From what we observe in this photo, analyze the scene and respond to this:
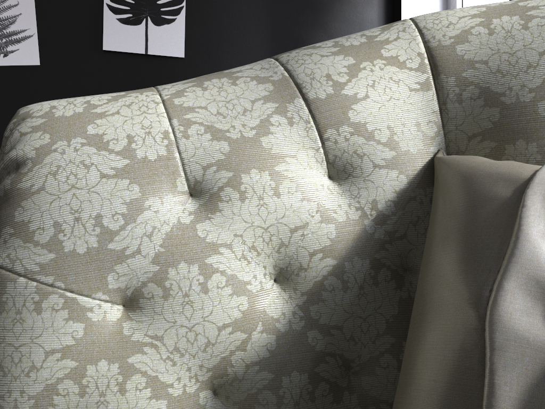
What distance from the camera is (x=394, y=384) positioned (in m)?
0.70

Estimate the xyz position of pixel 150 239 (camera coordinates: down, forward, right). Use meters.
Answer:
(0.04, 0.64, -0.16)

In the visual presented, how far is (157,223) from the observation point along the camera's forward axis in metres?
0.65

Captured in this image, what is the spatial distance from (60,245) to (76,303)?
78mm

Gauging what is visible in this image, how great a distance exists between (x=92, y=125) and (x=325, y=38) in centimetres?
226

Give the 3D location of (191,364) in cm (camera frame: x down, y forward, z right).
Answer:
(20, 64, -11)

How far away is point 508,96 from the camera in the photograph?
0.69m

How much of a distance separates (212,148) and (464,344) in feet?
1.39

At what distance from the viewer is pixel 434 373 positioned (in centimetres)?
47

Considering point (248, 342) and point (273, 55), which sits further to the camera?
point (273, 55)

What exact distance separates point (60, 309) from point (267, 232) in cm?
29

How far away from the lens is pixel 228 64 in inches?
100

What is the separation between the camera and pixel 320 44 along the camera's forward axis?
0.84m

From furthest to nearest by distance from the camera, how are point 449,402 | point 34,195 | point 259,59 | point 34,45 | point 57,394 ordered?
1. point 259,59
2. point 34,45
3. point 34,195
4. point 57,394
5. point 449,402

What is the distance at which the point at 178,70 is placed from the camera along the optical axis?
8.12 ft

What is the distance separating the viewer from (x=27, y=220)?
0.62 m

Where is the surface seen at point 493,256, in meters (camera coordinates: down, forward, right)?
(0.04, 0.49, 0.23)

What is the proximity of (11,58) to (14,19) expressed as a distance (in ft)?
0.61

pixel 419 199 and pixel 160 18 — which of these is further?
pixel 160 18

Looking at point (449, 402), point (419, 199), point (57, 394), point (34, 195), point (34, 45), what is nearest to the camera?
point (449, 402)

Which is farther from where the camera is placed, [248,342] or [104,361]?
[248,342]

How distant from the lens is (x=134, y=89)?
242cm

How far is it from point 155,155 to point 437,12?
1.86ft
